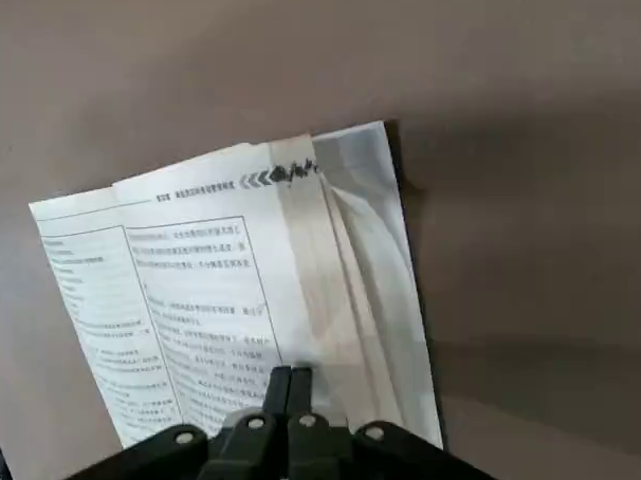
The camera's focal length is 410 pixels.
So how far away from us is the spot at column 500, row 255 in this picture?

approximately 13.5 centimetres

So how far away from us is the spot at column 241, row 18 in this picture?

approximately 17.4 centimetres

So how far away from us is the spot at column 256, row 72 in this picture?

approximately 17.7 centimetres

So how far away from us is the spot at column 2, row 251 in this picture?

approximately 51.5 centimetres

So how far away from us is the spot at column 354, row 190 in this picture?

approximately 15.6 centimetres

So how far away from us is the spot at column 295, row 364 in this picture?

approximately 17.8 centimetres

